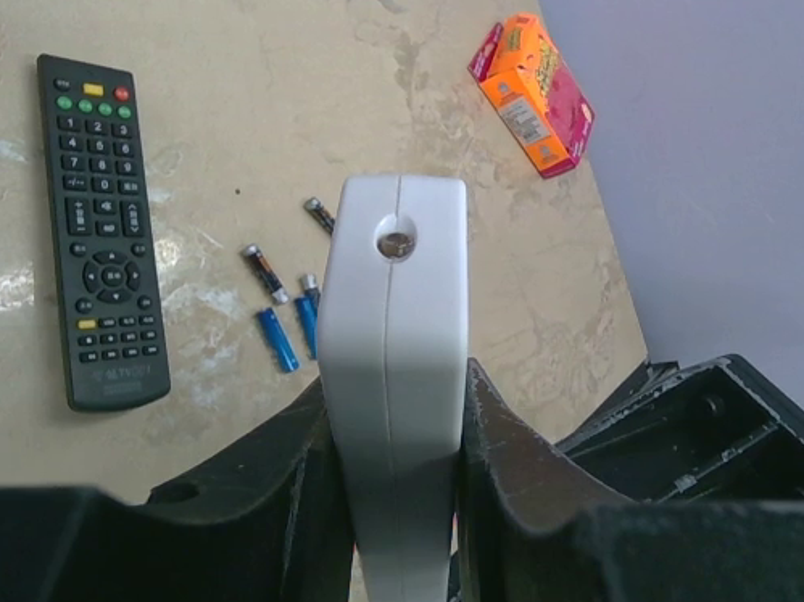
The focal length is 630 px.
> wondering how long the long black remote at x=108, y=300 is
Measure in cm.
18.3 cm
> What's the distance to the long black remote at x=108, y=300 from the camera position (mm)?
307 mm
